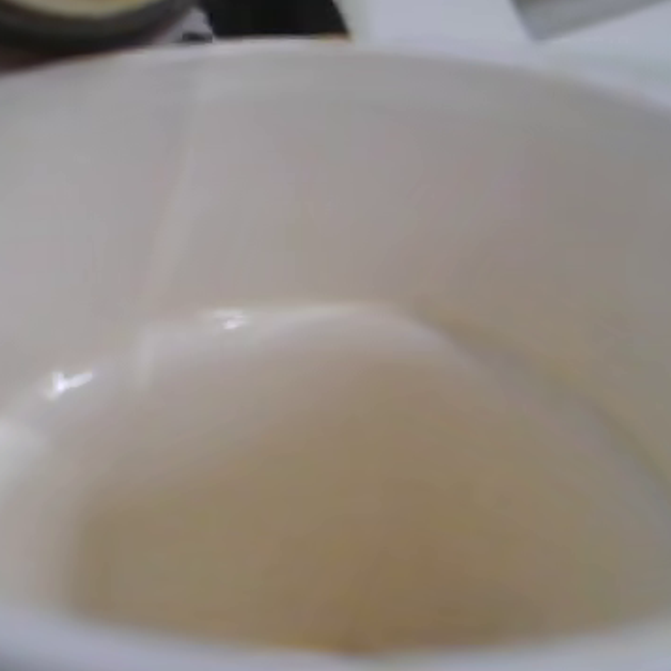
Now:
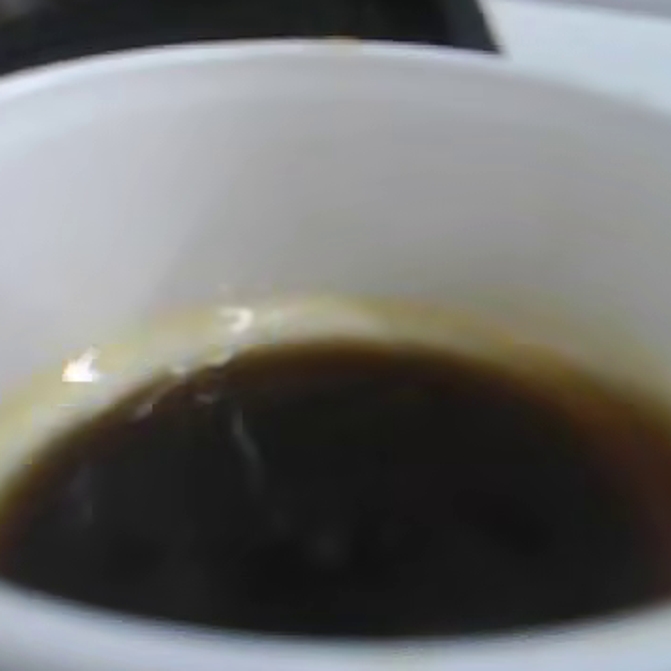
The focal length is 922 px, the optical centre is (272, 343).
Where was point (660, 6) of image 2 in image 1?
out of view
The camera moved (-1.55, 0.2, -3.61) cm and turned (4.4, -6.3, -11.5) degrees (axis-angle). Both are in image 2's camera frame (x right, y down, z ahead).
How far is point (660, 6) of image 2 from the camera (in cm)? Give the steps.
Match in image 1: out of view, so can't triangulate
Depth ≈ 69.0 cm
